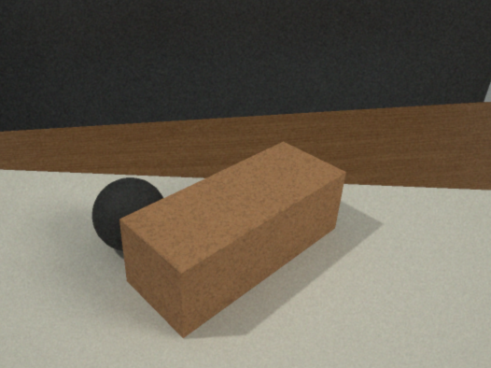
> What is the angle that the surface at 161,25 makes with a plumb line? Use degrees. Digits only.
0
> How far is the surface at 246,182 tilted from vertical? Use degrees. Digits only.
90
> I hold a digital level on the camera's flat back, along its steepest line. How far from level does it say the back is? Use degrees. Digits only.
56
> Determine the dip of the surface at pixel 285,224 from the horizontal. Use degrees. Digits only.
90
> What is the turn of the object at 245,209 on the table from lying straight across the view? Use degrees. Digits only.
45
